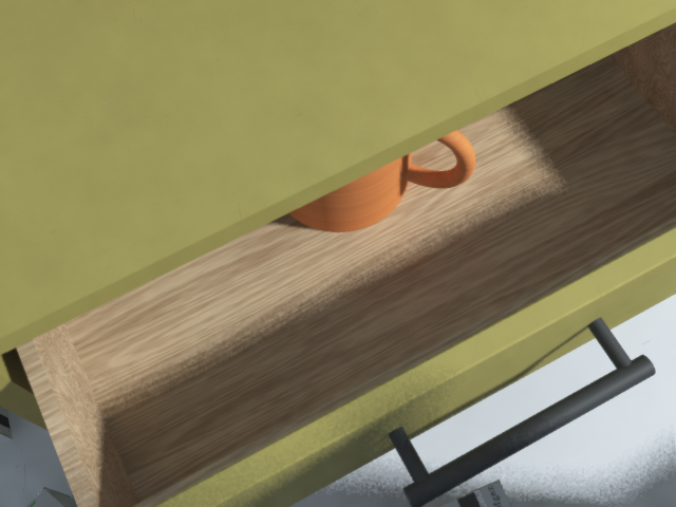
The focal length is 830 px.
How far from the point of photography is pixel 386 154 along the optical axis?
37.7cm

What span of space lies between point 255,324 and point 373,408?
0.462 ft

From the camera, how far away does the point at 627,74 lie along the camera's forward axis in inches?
20.43

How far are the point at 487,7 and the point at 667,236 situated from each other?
13.7 cm

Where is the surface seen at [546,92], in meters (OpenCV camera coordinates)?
(0.130, -0.101, 0.519)

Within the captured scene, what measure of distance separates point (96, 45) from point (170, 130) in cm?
6.2

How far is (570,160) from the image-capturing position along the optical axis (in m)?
0.500

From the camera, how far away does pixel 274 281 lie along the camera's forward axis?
47.8cm

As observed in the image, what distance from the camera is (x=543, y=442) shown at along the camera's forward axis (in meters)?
0.574

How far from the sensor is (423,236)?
48.5 cm

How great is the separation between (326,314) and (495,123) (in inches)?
6.32

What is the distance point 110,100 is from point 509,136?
0.797 feet

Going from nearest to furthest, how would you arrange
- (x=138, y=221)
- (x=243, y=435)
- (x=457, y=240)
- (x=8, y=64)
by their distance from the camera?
(x=138, y=221)
(x=8, y=64)
(x=243, y=435)
(x=457, y=240)

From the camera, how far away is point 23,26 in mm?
408

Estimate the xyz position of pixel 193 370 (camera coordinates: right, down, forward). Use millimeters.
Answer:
(-80, 65, 460)

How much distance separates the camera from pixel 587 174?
496 millimetres

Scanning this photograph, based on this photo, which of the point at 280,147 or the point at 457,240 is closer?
the point at 280,147

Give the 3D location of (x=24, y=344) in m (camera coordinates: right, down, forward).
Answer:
(-0.144, 0.042, 0.382)

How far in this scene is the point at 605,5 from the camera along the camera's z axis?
39.7cm

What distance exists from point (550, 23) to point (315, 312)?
0.647ft

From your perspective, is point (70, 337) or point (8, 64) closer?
point (8, 64)

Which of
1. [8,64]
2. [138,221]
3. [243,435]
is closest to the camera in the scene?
[138,221]
